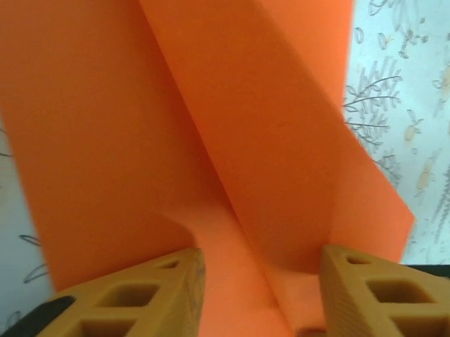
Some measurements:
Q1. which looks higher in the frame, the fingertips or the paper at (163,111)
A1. the paper at (163,111)

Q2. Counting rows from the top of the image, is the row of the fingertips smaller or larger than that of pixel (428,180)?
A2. larger

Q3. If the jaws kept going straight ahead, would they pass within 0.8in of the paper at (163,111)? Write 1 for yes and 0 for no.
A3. 0

